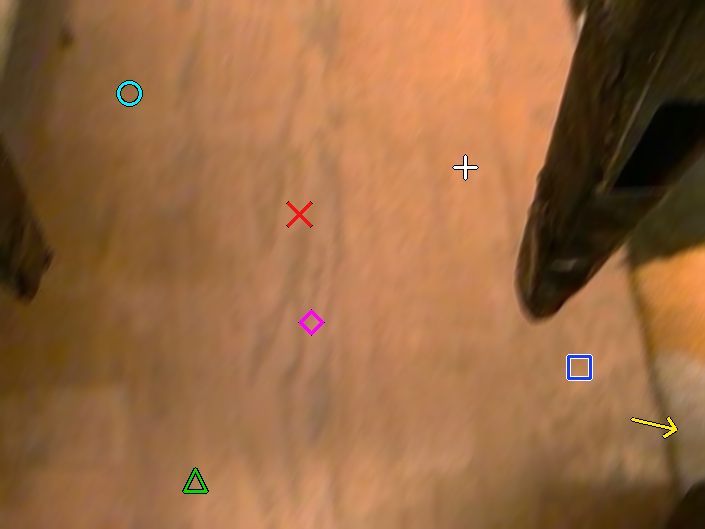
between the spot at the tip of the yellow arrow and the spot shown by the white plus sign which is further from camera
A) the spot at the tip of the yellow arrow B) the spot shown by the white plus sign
B) the spot shown by the white plus sign
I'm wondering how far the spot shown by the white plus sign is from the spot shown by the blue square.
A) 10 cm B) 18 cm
B) 18 cm
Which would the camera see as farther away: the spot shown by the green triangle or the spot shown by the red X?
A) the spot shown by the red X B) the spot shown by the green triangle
A) the spot shown by the red X
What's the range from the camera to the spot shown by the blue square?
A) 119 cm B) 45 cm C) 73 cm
B) 45 cm
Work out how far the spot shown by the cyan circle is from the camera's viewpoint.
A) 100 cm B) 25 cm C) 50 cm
C) 50 cm
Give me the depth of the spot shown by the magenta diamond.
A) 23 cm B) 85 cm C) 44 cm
C) 44 cm
